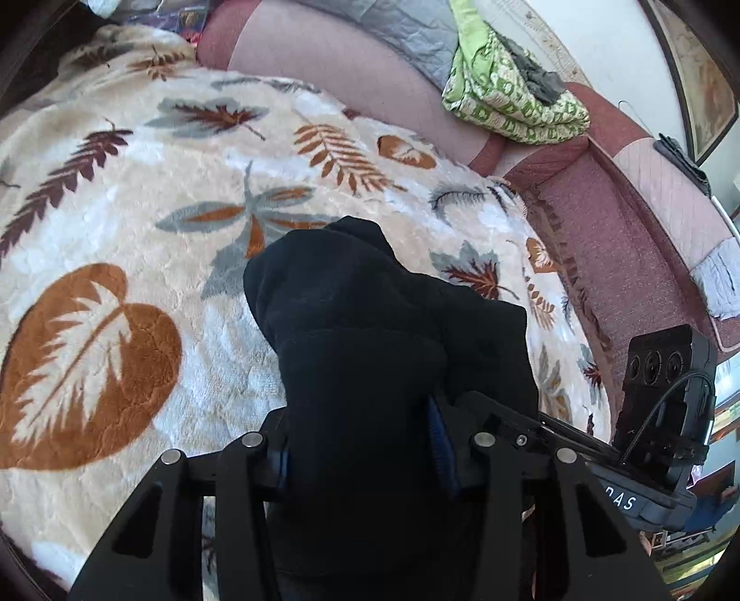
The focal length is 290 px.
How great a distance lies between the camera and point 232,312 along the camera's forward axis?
0.160 m

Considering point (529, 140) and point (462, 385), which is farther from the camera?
point (529, 140)

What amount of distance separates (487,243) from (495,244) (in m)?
0.014

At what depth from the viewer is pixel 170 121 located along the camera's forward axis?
0.653ft

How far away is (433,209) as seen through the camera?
0.371 meters

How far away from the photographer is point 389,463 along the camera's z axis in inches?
3.30

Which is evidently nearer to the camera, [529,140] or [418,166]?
[418,166]

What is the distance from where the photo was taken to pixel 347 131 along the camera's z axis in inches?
14.07

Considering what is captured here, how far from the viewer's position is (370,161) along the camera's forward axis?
34.1 centimetres

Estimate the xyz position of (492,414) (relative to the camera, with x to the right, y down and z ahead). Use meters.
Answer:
(0.060, 0.051, 0.123)

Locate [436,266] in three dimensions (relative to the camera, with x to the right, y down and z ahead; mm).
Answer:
(75, -48, 304)

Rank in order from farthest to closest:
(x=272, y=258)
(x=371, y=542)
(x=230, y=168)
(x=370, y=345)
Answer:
(x=230, y=168), (x=272, y=258), (x=370, y=345), (x=371, y=542)

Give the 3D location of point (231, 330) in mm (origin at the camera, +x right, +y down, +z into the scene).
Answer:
(-80, 12, 153)

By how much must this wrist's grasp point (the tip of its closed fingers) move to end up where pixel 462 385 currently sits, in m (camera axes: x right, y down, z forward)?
(0.047, 0.002, 0.000)

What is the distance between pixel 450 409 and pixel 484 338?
0.221 ft

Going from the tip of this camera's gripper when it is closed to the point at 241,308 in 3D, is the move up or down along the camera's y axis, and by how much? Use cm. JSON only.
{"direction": "up", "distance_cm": 3.6}

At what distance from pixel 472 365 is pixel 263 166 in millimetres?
249

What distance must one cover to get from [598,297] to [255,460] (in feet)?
2.481

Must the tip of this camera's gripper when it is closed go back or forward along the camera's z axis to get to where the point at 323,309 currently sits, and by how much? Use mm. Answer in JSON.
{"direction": "back", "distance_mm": 25}

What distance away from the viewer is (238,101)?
275mm

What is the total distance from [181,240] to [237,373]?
0.335ft

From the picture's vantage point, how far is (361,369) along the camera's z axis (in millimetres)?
96

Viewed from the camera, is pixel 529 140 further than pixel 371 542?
Yes

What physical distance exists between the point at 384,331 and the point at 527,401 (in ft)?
0.352

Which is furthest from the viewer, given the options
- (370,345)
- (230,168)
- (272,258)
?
(230,168)

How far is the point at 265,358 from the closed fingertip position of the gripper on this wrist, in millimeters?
65

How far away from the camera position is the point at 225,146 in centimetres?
22.3
